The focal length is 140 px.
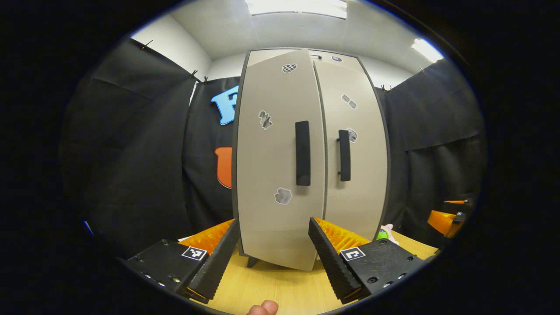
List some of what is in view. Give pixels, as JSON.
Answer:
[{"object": "wooden table", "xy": [271, 284]}, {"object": "dark vertical handle", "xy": [302, 153]}, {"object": "beige shoe cabinet", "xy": [354, 109]}]

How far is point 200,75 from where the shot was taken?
859 mm

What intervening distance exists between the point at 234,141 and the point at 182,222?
816 millimetres

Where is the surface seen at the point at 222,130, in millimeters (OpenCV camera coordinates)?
(-389, -226, 896)

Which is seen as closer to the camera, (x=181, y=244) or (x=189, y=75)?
(x=181, y=244)

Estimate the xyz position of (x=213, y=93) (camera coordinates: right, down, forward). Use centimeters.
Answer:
(-51.8, -59.0, 90.9)

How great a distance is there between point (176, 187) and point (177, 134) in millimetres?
398

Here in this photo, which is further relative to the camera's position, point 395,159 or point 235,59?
point 235,59

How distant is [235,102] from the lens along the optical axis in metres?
0.909

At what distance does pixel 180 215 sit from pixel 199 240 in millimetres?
912

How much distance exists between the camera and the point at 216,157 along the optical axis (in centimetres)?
86.6

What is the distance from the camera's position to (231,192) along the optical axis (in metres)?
0.835

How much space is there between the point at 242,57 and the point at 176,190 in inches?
71.96

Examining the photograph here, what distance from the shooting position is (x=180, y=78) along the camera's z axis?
652mm

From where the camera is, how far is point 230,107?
0.907 metres

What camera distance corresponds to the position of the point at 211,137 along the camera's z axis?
2.879ft

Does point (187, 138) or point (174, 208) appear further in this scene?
point (187, 138)

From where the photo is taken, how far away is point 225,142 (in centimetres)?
88.7
